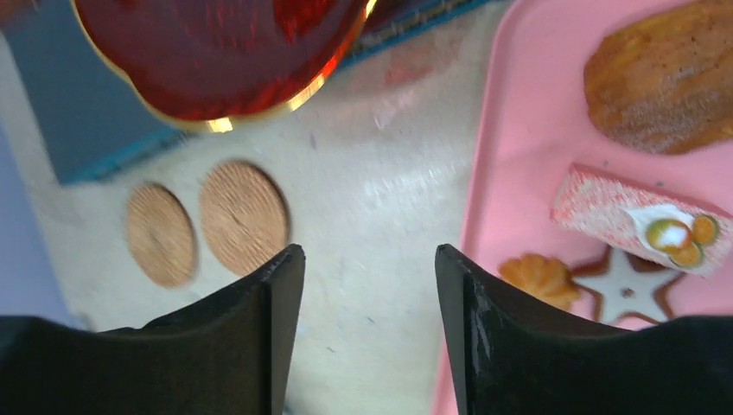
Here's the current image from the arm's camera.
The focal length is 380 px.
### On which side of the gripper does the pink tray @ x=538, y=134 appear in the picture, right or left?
right

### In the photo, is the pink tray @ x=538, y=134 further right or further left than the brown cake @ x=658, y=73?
left

